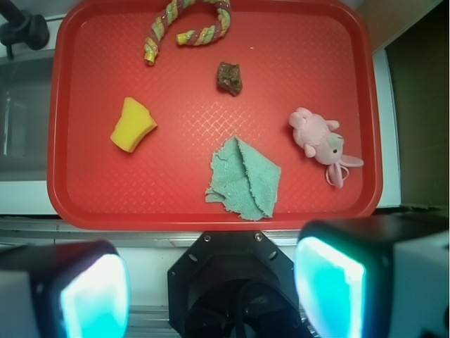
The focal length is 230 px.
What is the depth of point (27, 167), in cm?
30.7
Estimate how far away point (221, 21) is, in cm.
29.8
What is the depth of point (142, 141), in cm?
30.2
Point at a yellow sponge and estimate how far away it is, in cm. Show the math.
Location: (132, 126)
Opposite edges: (112, 142), (145, 107)
Size in the image = √((145 - 112)² + (142 - 107)²) = 48 px
Real size ≈ 5.5 cm
Depth = focal length × real size / size in the image = 230 × 5.5 / 48 = 26.4 cm
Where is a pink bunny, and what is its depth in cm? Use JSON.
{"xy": [320, 139], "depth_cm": 28.0}
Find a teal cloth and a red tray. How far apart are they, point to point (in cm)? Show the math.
Teal cloth: pixel (242, 178), depth ≈ 28.6 cm
Red tray: pixel (92, 204), depth ≈ 29.7 cm
Gap in the image plane ≈ 19.7 cm
Depth gap = 29.7 - 28.6 = 1.1 cm
Total distance = √(gap in the image plane² + depth gap²) = √(19.7² + 1.1²) = 19.7 cm
